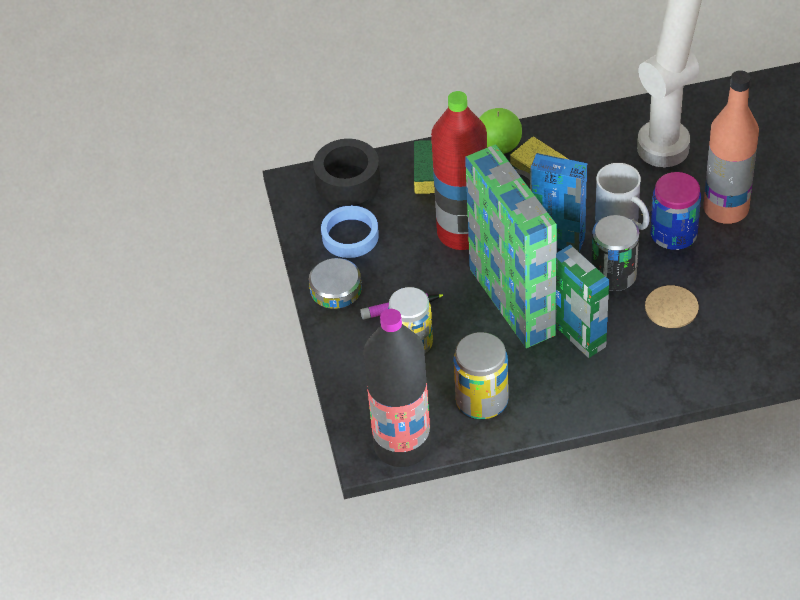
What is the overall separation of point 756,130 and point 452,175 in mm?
490

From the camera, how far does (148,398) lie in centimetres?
392.2

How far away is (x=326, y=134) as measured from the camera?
4357mm

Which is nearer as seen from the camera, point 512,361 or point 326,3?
point 512,361

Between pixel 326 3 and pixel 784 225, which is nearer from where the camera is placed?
pixel 784 225

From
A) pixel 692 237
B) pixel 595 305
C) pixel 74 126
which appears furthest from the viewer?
pixel 74 126

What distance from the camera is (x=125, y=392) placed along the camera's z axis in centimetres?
393.4

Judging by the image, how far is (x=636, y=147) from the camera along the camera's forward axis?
3396 millimetres

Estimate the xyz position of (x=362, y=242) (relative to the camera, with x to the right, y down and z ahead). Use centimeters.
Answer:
(-6.2, -9.5, 326.0)

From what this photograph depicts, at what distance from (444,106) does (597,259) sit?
4.299 ft

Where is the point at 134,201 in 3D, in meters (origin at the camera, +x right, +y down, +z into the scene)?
(-0.574, -0.213, 4.261)

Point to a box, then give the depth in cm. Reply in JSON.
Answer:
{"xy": [581, 301], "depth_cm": 302.9}

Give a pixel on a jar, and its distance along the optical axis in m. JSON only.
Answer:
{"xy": [481, 375], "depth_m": 2.962}

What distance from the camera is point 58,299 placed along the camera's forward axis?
4.097 m

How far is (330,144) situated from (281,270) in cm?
78.0

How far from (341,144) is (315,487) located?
741 millimetres

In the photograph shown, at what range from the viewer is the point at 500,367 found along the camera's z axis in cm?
296.9

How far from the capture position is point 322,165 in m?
3.343

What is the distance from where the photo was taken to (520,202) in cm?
296.7
